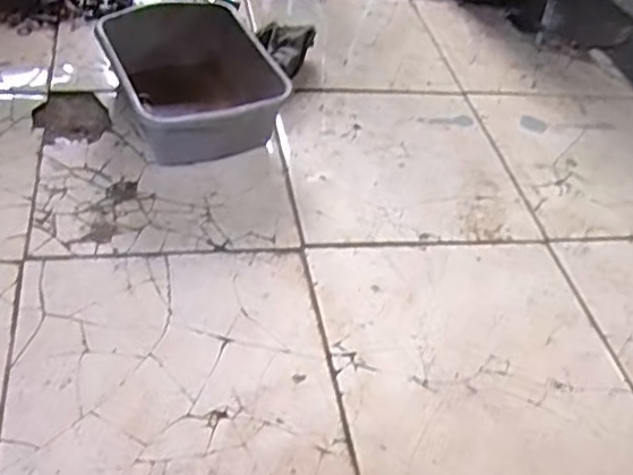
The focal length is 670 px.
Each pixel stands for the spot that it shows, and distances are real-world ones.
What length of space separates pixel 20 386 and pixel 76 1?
898 millimetres

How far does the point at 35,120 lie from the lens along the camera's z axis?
3.694 feet

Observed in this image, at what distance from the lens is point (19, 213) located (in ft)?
3.173

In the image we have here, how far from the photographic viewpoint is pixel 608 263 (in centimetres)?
108.9

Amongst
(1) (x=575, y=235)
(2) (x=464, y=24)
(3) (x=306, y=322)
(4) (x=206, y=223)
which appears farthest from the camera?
(2) (x=464, y=24)

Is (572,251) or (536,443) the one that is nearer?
(536,443)

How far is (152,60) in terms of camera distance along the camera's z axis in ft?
3.985

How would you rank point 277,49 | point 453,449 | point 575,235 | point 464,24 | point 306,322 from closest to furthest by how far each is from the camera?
point 453,449 → point 306,322 → point 575,235 → point 277,49 → point 464,24

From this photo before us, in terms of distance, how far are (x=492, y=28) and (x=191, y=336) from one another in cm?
107.5

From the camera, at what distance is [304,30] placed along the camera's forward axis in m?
1.309

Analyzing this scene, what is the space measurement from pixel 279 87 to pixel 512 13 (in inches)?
31.87

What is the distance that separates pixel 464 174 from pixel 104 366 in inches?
27.40

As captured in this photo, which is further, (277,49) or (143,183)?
(277,49)

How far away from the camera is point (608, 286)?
105.4 cm

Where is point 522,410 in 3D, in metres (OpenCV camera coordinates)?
(0.261, 0.221, 0.875)

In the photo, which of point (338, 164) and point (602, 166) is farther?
point (602, 166)

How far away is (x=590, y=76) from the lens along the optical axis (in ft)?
4.863

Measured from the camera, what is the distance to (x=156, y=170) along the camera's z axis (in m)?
1.067

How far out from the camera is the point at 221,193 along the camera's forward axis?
1.056 metres

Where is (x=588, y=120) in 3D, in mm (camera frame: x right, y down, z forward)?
(531, -229, 1365)

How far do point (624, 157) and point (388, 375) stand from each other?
72.5 cm

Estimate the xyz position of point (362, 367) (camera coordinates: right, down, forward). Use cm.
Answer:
(5.9, 16.9, 87.4)

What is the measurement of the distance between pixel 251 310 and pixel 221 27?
61.7 cm
